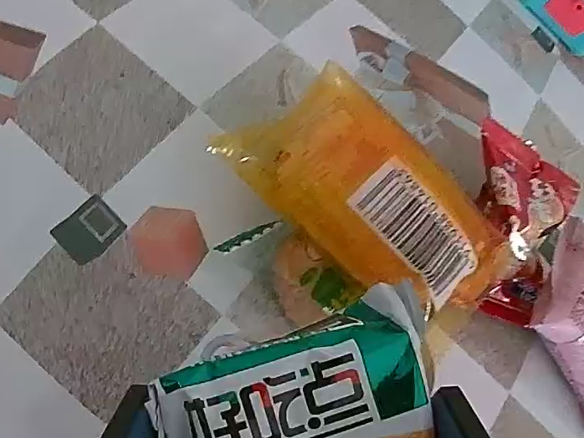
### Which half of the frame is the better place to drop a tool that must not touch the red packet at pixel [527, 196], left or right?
Left.

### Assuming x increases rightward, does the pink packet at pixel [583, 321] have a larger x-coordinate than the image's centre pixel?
Yes.

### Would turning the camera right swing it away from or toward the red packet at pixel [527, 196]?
Toward.

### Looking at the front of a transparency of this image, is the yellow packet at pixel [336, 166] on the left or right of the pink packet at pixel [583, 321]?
Left.

